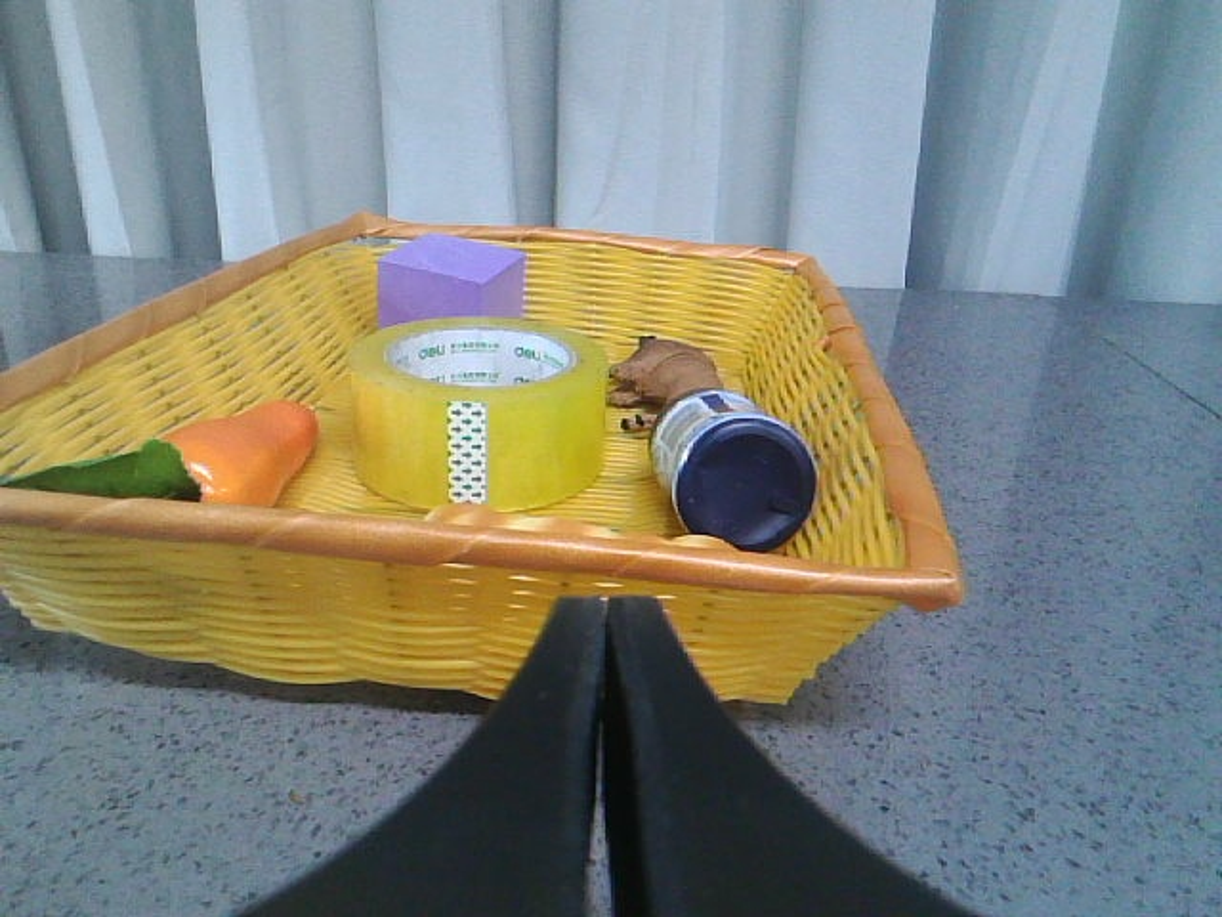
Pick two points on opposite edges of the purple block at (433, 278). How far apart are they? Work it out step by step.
True size ≈ 8.0 cm
Edge pixels: (379, 283), (525, 270)
Size in the image = √((525 − 379)² + (283 − 270)²) = 147 px
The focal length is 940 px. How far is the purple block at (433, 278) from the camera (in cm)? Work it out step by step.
Depth = focal length × true size / size in the image = 940 × 8.0 / 147 = 51.2 cm
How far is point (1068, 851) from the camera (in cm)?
24.5
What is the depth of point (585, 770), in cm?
7.5
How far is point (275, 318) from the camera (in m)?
0.454
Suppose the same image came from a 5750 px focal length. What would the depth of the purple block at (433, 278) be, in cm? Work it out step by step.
Depth = focal length × true size / size in the image = 5750 × 8.0 / 147 = 312.9 cm
